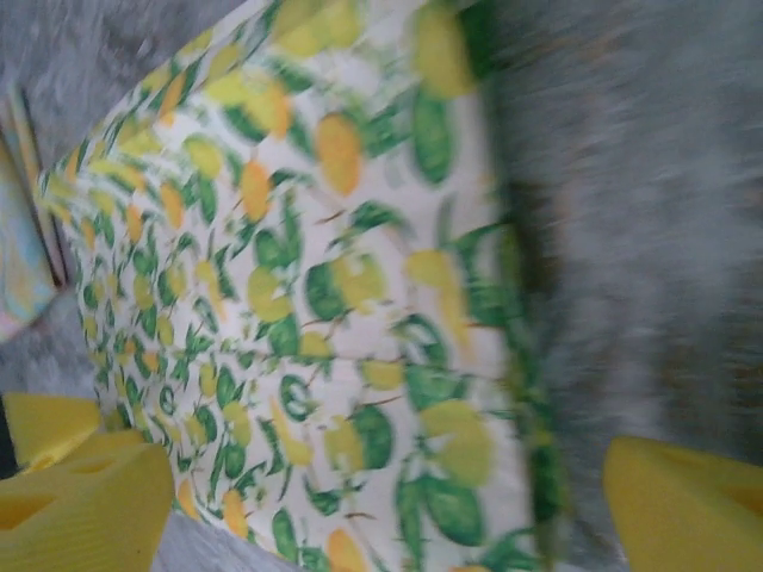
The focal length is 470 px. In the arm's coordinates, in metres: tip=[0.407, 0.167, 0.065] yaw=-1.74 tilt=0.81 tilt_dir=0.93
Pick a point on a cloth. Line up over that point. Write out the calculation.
Cloth: pixel (287, 227)
Where the gripper would land: (466, 421)
Gap right in the image ≈ -0.079 m
Gap up in the image ≈ 0.049 m
Image right, in the arm's axes = (cos(yaw), sin(yaw)) = (cos(-1.74), sin(-1.74)) = (-0.168, -0.986)
Image up, in the arm's axes = (-sin(yaw), cos(yaw)) = (0.986, -0.168)
Move = gap right × image right + gap up × image up = -0.079 × (-0.168, -0.986) + 0.049 × (0.986, -0.168) = (0.062, 0.070) m
Goal = tip + move = (0.407, 0.167) + (0.062, 0.070) = (0.469, 0.237) m
Distance to move = √(0.062² + 0.070²) = 0.094 m
Lined up to begin with (within 0.02 m)? 0.094 ≥ 0.02, so no
